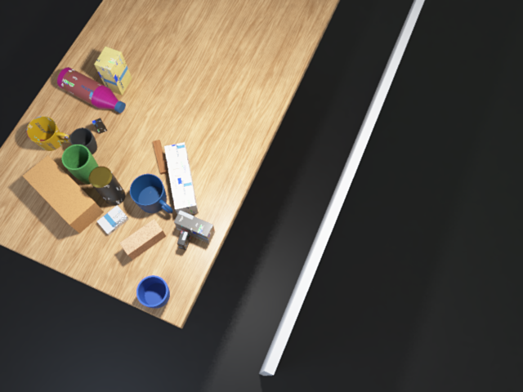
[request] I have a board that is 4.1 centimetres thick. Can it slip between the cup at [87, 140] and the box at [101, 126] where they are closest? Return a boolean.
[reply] False
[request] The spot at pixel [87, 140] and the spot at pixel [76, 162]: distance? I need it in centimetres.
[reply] 8.6
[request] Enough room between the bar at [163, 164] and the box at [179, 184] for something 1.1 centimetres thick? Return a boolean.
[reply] False
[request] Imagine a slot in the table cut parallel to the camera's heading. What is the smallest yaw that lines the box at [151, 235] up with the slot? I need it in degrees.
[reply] 50
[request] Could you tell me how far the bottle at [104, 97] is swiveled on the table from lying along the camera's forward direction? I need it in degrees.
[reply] 63
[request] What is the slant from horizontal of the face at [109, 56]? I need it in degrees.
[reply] 0
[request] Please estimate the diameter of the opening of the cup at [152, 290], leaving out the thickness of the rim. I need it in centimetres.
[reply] 6.3
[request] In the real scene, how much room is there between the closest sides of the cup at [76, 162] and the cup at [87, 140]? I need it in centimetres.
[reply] 1.4
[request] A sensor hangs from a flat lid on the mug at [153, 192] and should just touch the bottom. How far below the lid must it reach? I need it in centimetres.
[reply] 6.8
